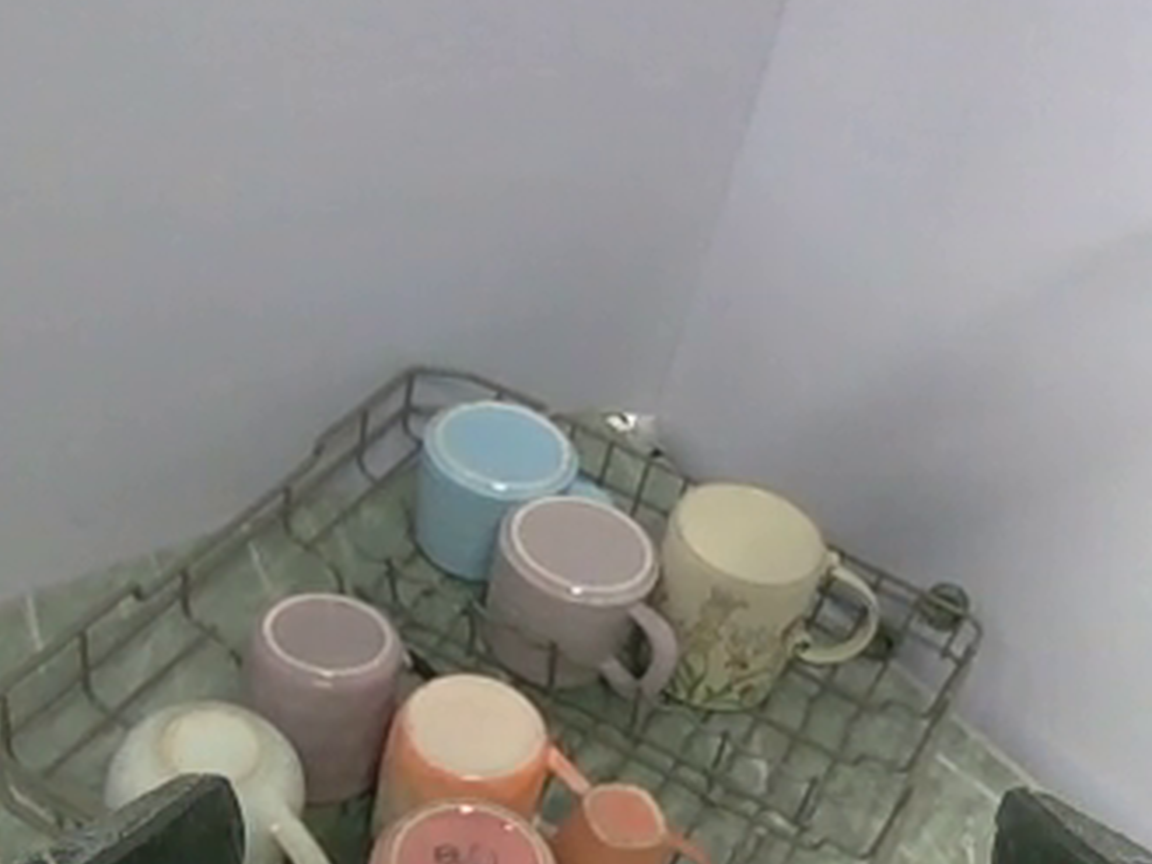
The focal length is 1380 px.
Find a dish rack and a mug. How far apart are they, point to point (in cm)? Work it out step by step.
Dish rack: pixel (793, 788), depth ≈ 87.7 cm
Mug: pixel (747, 561), depth ≈ 84.0 cm
Gap in the image plane ≈ 14.7 cm
Depth gap = 87.7 − 84.0 = 3.7 cm
Straight-line distance = √(gap in the image plane² + depth gap²) = √(14.7² + 3.7²) = 15.2 cm
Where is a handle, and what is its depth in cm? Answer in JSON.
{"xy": [856, 641], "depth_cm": 91.7}
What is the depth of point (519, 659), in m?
0.86
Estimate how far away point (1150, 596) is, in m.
0.87
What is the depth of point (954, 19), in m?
0.84
